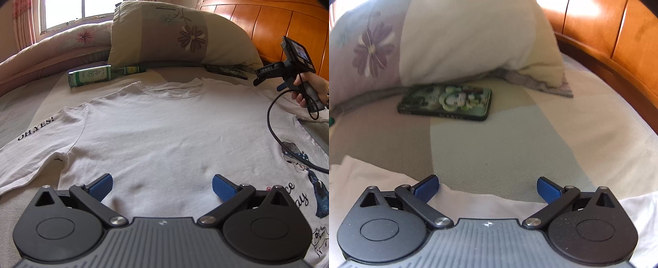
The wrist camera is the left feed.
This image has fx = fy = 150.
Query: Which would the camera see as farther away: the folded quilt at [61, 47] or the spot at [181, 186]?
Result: The farther one is the folded quilt at [61, 47].
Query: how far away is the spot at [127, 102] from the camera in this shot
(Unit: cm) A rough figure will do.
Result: Somewhere near 30 cm.
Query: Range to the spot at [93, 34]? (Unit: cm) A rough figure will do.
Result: About 50 cm from the camera.
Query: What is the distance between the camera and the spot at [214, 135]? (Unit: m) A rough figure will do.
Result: The spot at [214, 135] sits about 0.22 m away.
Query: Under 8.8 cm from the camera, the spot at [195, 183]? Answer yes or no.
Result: no
